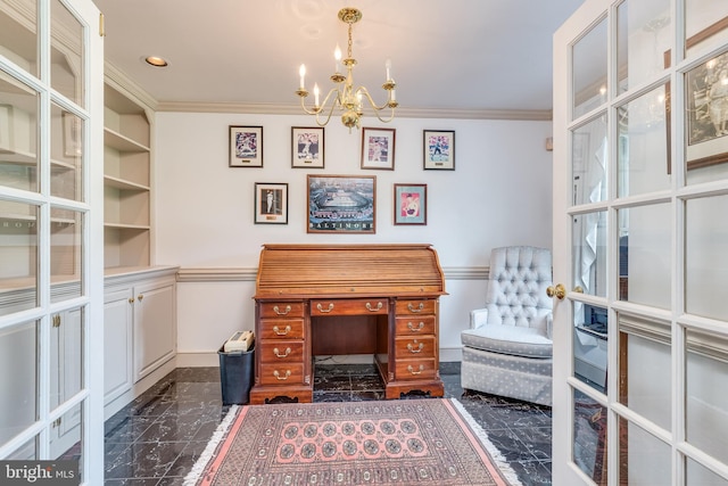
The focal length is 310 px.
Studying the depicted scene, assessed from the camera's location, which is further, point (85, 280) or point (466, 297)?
point (466, 297)

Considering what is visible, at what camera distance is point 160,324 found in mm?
2594

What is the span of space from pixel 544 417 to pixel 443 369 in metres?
0.92

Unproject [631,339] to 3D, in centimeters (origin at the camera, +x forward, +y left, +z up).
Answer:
(93, -81, -29)

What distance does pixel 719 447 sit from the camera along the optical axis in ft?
2.37

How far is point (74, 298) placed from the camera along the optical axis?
96 centimetres

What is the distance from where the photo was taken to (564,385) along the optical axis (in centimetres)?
117

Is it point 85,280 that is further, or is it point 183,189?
point 183,189

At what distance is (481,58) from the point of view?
2170mm

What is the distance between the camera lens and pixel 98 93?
42.4 inches

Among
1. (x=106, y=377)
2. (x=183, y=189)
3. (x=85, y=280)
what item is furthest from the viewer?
(x=183, y=189)

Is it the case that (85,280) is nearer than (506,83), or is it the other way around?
(85,280)

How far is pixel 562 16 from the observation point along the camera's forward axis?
1740 millimetres

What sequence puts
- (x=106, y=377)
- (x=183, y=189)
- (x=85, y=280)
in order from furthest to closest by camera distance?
(x=183, y=189) > (x=106, y=377) > (x=85, y=280)

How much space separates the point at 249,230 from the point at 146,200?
3.07ft

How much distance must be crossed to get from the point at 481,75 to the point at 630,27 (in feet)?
5.25

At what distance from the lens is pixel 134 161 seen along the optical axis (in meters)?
2.76

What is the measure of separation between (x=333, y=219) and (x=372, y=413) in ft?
5.44

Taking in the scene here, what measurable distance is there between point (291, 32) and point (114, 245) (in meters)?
2.37

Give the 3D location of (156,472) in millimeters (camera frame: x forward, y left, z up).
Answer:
(1568, 1058, -1171)

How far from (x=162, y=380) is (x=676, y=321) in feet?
10.6

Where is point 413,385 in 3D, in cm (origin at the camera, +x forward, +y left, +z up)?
(234, -38, -108)

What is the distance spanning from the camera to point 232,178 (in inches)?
114
